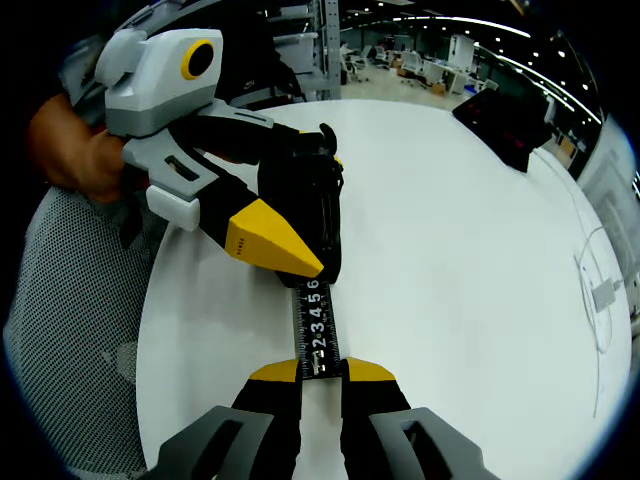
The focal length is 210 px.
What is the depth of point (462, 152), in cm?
25.7
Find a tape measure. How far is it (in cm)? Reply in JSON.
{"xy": [316, 340], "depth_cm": 11.3}
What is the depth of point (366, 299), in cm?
15.0
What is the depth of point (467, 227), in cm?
18.0
